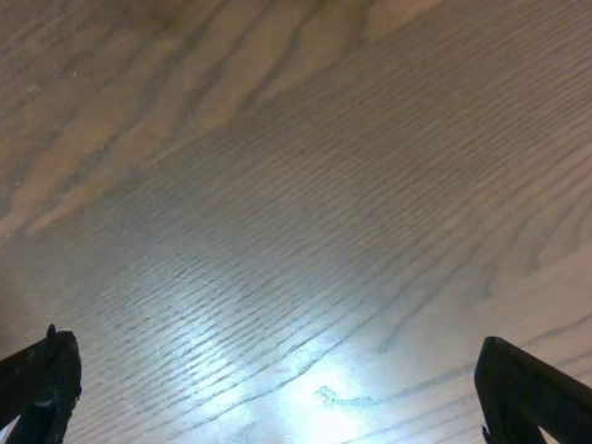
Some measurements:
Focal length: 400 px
**How far is point x=65, y=136 from point x=226, y=141?
a. 2 inches b. 3 inches**
b.

**is point x=290, y=83 further away than 6 inches from cam
a. Yes b. No**
a.

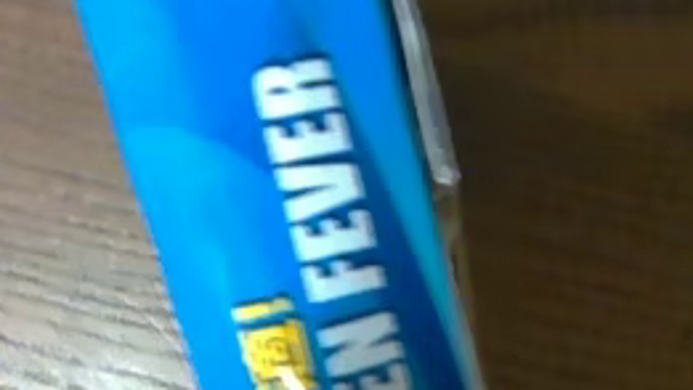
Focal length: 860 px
**How far is point x=665, y=282 from point x=59, y=30?
a. 3 inches b. 5 inches**
b.

**is point x=59, y=30 further away than 20 inches from cam
a. No b. Yes**
a.

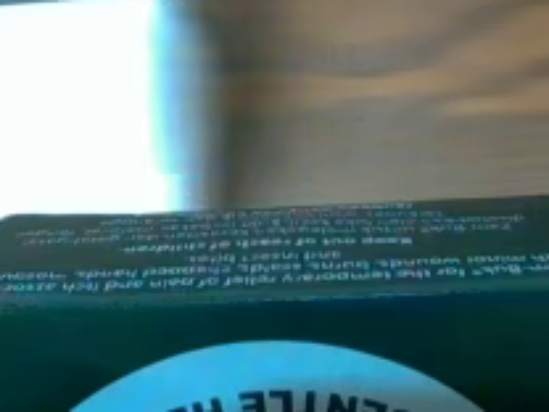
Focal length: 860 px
**How far is point x=188, y=228 from point x=442, y=3?
a. 8 inches b. 16 inches**
a.

**is point x=188, y=228 further away than 2 inches from cam
a. Yes b. No**
a.

